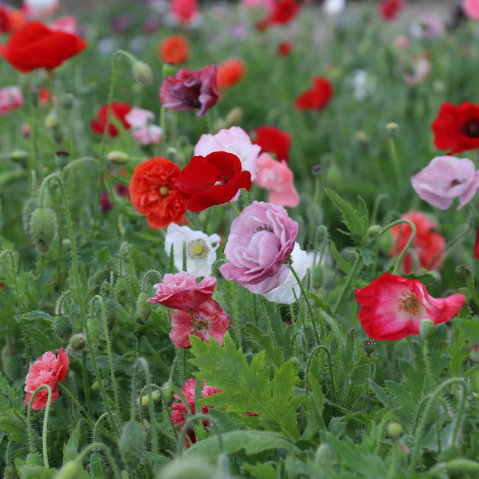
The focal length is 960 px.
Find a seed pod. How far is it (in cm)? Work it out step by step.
Pixel: (131, 444)
Edge pixels: (130, 470), (133, 421)
Span in the image = √((133 - 130)² + (470 - 421)²) = 49 px
True span ≈ 2.3 cm
Depth = focal length · true span / span in the image = 960 · 2.3 / 49 = 45.1 cm
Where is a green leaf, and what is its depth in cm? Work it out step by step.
Pixel: (249, 385)
Edge pixels: (190, 340), (296, 418)
Span in the image = √((296 - 190)² + (418 - 340)²) = 132 px
True span ≈ 6.7 cm
Depth = focal length · true span / span in the image = 960 · 6.7 / 132 = 48.7 cm
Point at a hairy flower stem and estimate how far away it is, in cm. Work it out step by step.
Pixel: (78, 289)
Edge pixels: (52, 173), (117, 435)
Span in the image = √((117 - 52)² + (435 - 173)²) = 270 px
True span ≈ 14.4 cm
Depth = focal length · true span / span in the image = 960 · 14.4 / 270 = 51.2 cm
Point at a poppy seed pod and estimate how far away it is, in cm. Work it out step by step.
Pixel: (42, 229)
Edge pixels: (42, 208), (42, 254)
Span in the image = 254 - 208 = 46 px
True span ≈ 2.7 cm
Depth = focal length · true span / span in the image = 960 · 2.7 / 46 = 56.3 cm
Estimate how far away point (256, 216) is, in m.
0.49
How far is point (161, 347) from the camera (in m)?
0.60
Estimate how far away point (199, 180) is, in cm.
51.6
